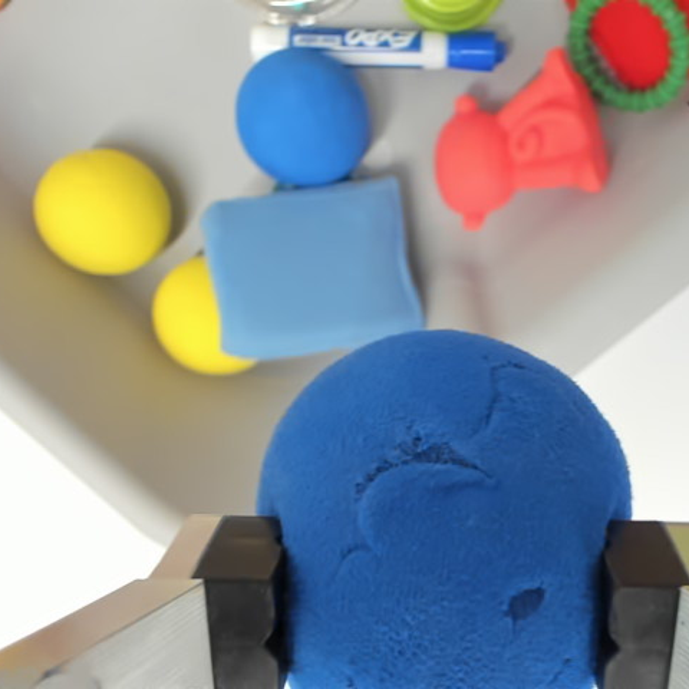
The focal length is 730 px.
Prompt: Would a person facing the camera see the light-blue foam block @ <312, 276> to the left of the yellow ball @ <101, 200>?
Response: yes

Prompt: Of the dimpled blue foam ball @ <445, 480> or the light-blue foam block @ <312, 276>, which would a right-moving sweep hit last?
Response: the dimpled blue foam ball

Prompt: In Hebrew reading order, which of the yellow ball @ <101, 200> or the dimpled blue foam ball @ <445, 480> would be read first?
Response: the dimpled blue foam ball

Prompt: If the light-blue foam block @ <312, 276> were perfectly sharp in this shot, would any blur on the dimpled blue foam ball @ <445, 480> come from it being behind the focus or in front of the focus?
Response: in front of the focus

